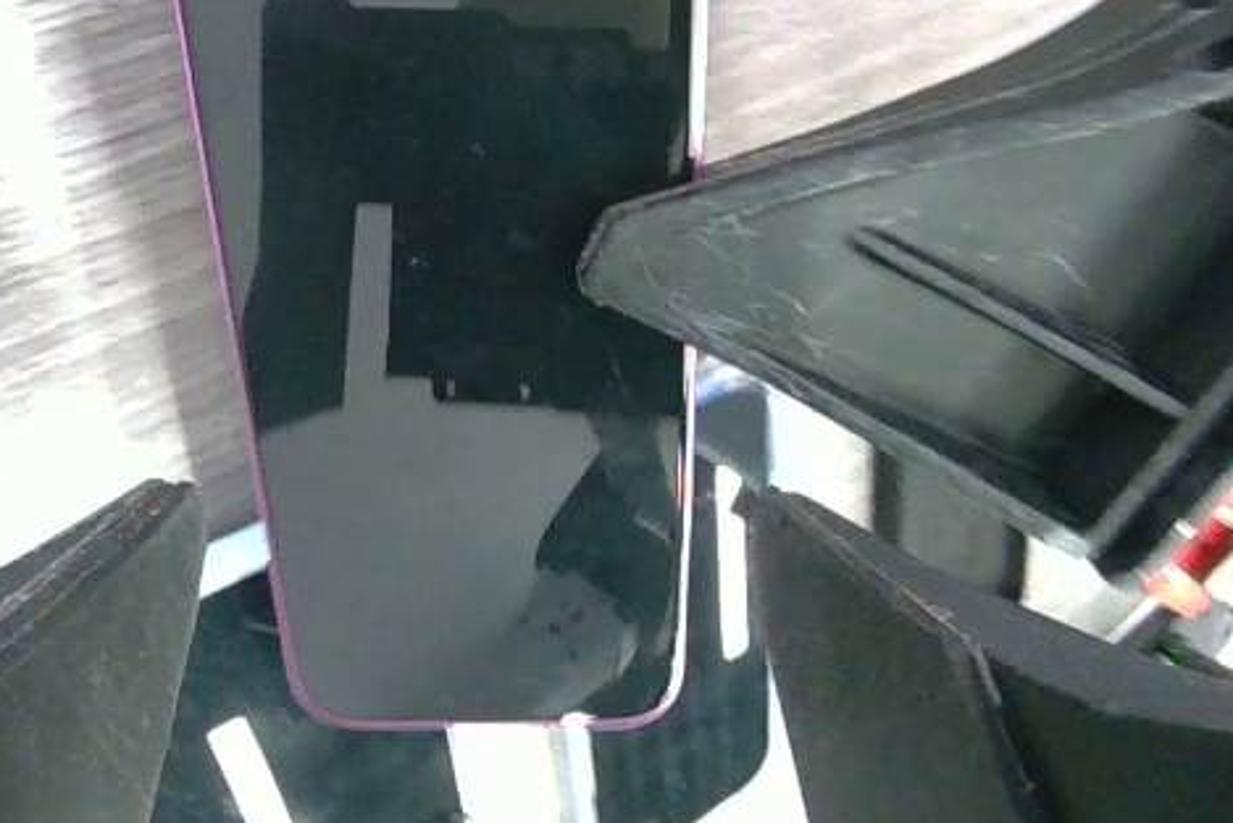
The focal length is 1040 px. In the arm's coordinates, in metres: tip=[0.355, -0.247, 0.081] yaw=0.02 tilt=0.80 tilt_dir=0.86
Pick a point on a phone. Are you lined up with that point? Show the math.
Phone: at (440, 27)
Where the gripper would land if lowered straight down: (421, 467)
Gap right in the picture ≈ 0.000 m
Gap up in the picture ≈ 0.065 m
Picture right, in the arm's axes = (cos(yaw), sin(yaw)) = (cos(0.02), sin(0.02)) = (1.000, 0.020)
Picture up, in the arm's axes = (-sin(yaw), cos(yaw)) = (-0.020, 1.000)
Move = gap right × picture right + gap up × picture up = 0.000 × (1.000, 0.020) + 0.065 × (-0.020, 1.000) = (-0.001, 0.065) m
Goal = tip + move = (0.355, -0.247) + (-0.001, 0.065) = (0.354, -0.182) m
Distance to move = √((-0.001)² + 0.065²) = 0.065 m
Lined up (within 0.02 m)? 0.065 ≥ 0.02, so no
